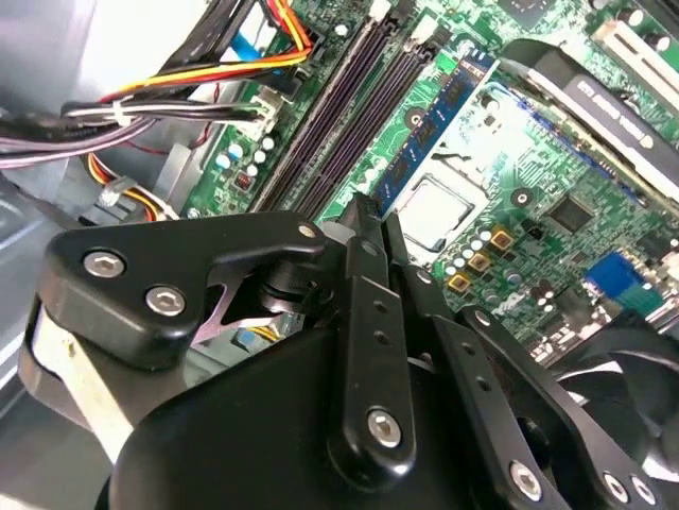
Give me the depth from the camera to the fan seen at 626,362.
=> I'd say 7.8 inches.
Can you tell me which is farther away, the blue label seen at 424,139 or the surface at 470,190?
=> The surface at 470,190 lies farther out.
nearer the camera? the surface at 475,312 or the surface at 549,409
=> The surface at 549,409, it seems.
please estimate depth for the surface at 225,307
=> About 4.1 inches.
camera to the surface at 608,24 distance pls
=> About 7.2 inches from the camera.
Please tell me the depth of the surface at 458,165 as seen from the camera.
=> 8.8 inches from the camera.
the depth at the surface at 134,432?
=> Its depth is about 2.3 inches.
